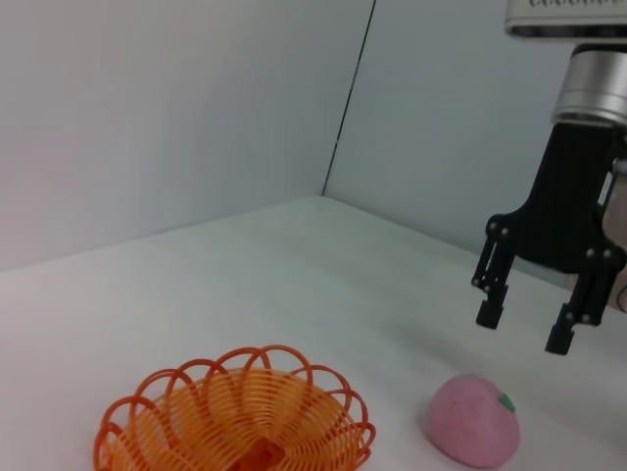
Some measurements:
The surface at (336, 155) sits 94.0 cm from the camera.
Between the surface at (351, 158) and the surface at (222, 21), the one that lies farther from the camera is the surface at (351, 158).
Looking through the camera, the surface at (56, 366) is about 39.8 cm away.
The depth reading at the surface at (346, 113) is 91.9 cm.
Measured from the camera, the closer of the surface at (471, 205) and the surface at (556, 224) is the surface at (556, 224).
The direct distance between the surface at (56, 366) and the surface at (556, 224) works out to 33.9 cm.
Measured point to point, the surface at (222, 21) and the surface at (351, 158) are 37.3 cm apart.
